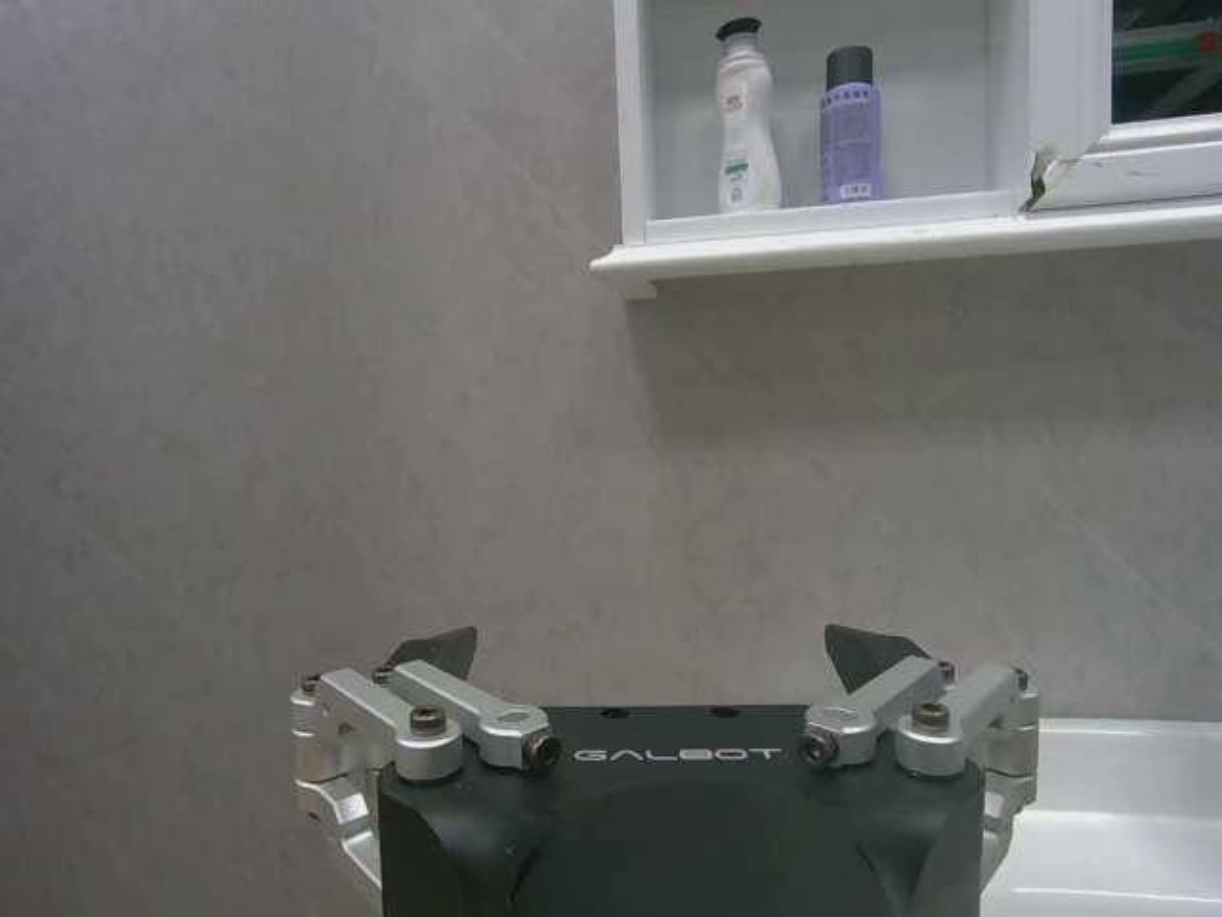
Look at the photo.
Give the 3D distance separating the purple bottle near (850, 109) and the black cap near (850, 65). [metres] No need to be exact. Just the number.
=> 0.03
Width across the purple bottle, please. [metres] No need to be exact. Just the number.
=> 0.04
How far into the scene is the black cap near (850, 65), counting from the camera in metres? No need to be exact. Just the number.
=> 0.55
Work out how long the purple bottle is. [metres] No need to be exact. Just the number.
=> 0.11
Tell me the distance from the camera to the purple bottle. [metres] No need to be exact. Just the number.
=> 0.55
